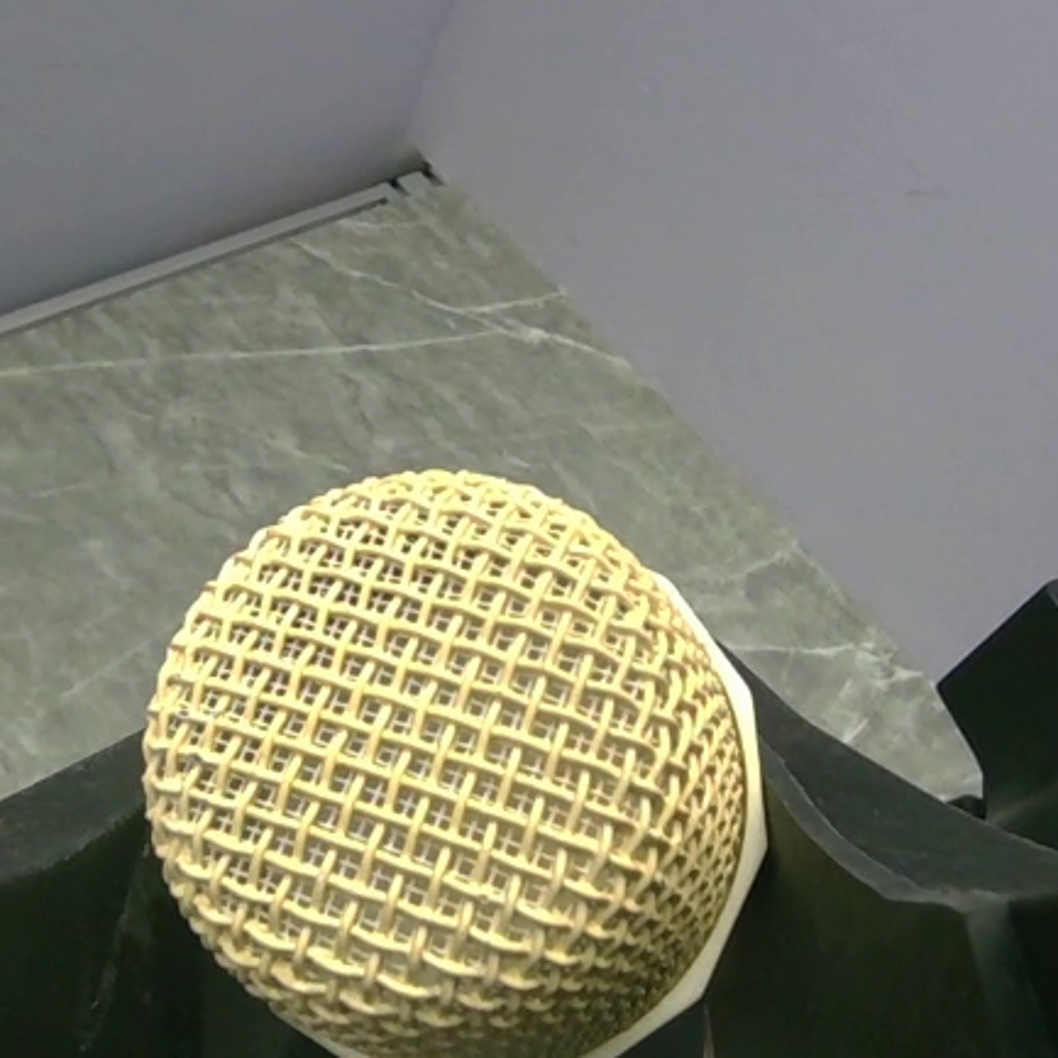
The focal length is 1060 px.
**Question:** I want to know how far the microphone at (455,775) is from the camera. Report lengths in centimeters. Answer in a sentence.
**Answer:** From the lens, the microphone at (455,775) is about 7.5 centimeters away.

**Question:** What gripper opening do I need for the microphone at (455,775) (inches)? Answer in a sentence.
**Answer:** The microphone at (455,775) is approximately 2.0 inches in width.

